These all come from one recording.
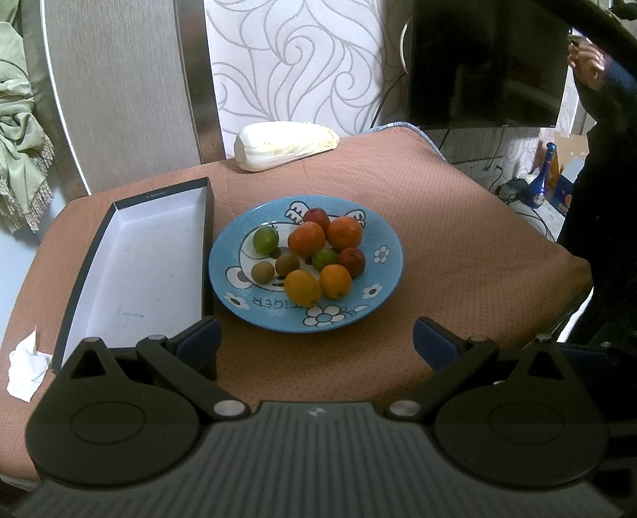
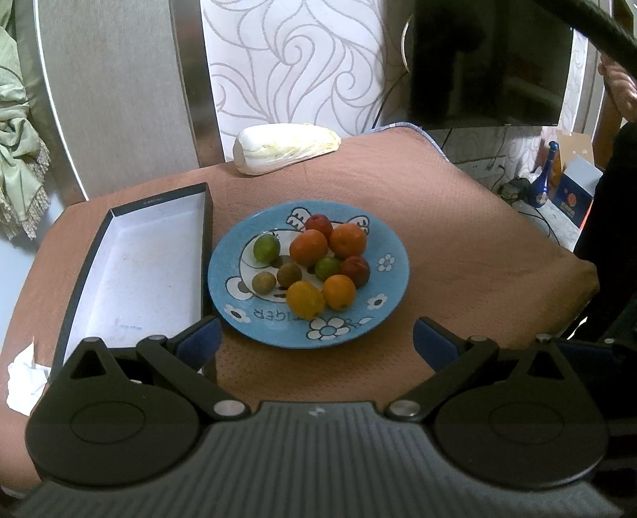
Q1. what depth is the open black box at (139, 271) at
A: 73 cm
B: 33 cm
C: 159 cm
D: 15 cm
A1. B

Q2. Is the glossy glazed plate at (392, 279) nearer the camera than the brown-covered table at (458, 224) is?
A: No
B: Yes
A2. B

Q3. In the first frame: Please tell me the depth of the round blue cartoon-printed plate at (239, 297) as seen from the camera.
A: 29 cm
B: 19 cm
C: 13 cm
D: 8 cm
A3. A

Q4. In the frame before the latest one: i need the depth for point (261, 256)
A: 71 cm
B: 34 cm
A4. B

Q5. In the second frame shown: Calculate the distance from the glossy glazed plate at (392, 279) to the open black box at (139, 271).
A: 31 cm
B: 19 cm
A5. A

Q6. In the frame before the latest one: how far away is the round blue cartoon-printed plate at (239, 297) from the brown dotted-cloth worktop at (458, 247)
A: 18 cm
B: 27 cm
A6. B

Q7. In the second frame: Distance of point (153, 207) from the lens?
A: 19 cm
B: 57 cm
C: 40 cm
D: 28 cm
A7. C

